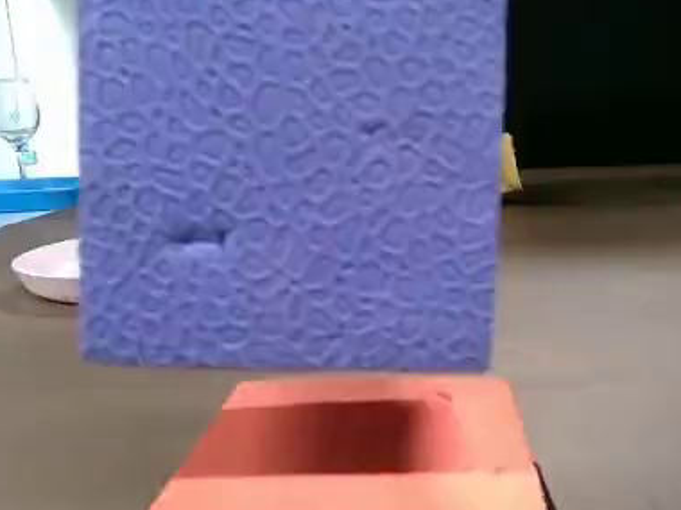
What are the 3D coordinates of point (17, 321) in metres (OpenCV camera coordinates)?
(-0.199, 0.041, 0.451)

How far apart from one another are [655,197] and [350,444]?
0.85m

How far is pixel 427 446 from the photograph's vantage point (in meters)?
0.12

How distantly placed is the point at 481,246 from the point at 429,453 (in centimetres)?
4.8

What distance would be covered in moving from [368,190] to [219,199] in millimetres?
18

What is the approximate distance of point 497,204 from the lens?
8.2 centimetres

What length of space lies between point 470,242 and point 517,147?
50.93 inches

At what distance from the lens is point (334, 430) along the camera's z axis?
0.13 meters

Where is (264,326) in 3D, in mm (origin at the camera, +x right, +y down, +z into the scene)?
(-9, 9, 87)

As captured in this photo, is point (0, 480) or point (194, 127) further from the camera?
point (0, 480)

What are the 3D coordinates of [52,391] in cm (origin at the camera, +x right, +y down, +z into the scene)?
(-13.1, 6.2, 33.1)

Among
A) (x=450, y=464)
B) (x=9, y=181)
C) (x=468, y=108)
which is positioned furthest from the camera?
(x=9, y=181)

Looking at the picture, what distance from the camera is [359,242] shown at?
8.3 cm

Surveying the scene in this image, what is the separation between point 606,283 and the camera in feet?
1.50

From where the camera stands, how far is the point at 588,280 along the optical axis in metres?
0.47

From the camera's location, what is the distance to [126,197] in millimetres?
87

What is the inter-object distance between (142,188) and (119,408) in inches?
9.45

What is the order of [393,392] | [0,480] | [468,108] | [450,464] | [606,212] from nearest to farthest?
[468,108] < [450,464] < [393,392] < [0,480] < [606,212]

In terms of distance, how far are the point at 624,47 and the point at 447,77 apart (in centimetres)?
135.0

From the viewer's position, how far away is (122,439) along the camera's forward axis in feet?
0.91

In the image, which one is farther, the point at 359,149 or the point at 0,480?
the point at 0,480

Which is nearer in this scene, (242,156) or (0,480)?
(242,156)

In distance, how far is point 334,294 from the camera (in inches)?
3.35
